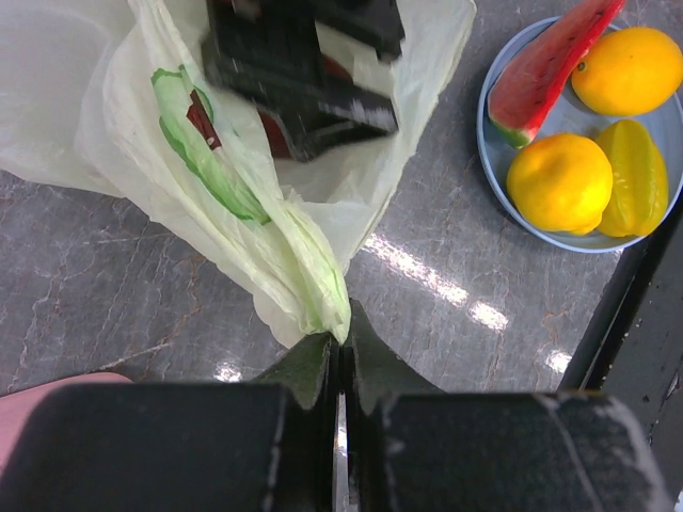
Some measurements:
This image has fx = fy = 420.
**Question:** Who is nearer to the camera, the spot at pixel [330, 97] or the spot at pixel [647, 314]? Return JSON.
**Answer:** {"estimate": "spot at pixel [330, 97]"}

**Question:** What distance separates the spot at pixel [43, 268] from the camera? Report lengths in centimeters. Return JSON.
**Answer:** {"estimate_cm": 28.1}

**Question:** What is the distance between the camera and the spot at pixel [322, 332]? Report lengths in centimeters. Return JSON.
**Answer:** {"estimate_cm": 11.3}

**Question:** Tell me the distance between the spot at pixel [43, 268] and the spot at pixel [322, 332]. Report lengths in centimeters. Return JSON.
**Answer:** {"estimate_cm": 26.2}

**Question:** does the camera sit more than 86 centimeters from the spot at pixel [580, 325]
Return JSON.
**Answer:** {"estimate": false}

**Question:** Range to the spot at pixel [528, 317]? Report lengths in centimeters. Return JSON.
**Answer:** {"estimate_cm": 35.3}

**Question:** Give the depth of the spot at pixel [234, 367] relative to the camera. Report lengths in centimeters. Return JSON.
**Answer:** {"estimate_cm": 30.2}

